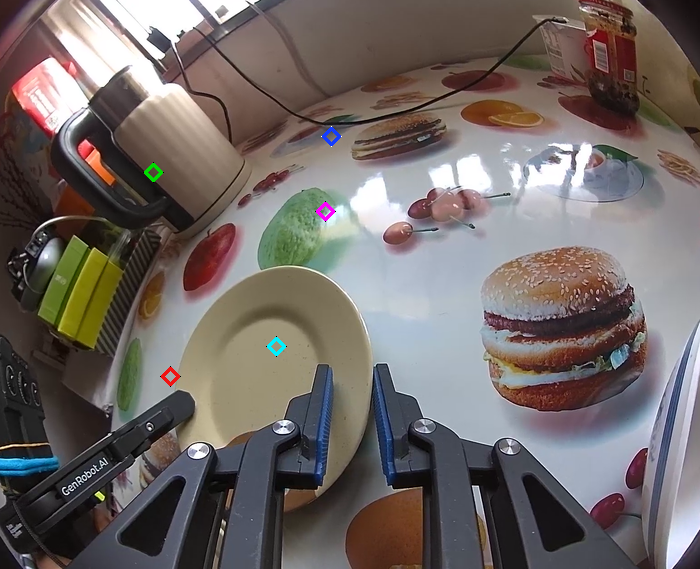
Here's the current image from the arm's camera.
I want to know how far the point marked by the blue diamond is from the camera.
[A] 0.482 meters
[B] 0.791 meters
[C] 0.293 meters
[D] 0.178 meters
[C]
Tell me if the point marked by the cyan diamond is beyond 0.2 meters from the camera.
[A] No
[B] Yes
[A]
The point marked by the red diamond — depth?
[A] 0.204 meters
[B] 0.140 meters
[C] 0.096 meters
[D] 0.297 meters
[A]
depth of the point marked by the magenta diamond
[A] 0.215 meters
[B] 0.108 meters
[A]
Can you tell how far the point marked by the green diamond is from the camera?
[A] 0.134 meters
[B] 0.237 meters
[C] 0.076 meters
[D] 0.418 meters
[B]
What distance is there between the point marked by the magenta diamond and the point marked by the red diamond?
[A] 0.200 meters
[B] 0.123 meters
[A]
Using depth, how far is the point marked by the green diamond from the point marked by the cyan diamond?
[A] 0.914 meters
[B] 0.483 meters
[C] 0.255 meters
[C]
